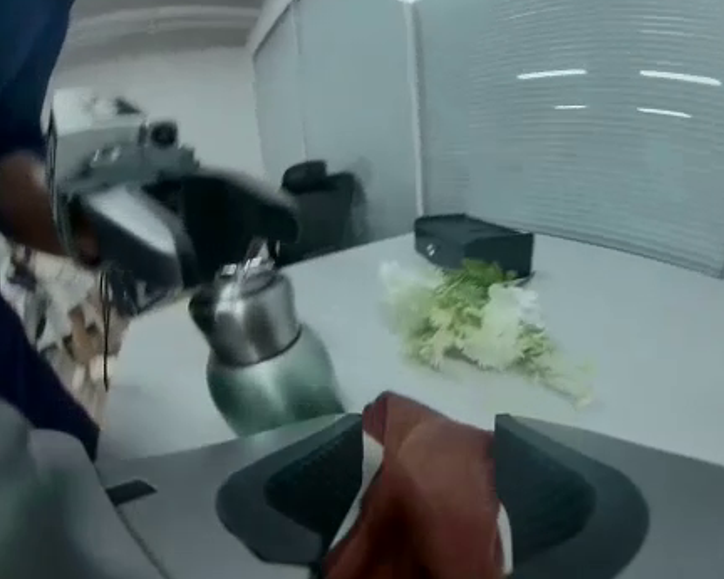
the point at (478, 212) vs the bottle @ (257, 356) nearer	bottle @ (257, 356)
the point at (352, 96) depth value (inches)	47
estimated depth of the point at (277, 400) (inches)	5
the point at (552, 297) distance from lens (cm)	31
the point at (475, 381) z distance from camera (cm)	21
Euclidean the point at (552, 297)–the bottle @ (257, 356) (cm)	39
